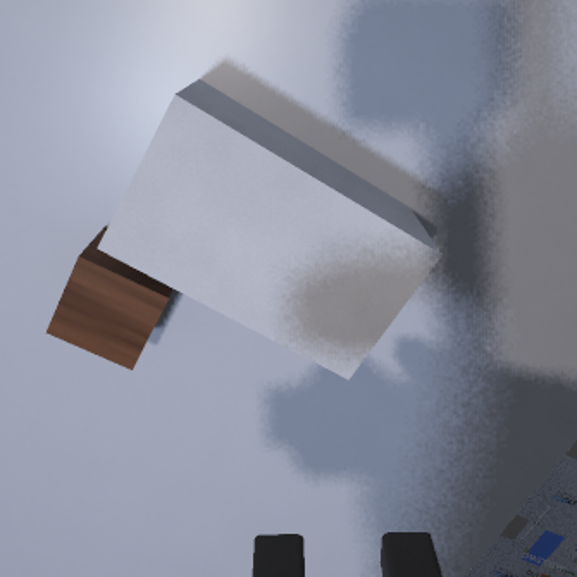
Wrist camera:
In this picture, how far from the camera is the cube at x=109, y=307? Around 22.0 cm.
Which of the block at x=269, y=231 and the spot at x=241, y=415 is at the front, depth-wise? Going with the block at x=269, y=231.
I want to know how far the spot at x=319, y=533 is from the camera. About 31.1 cm from the camera.
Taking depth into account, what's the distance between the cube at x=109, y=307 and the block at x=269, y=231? Roughly 7.2 cm.
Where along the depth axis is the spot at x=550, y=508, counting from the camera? Roughly 114.6 cm.
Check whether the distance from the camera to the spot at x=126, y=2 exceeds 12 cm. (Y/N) Y.
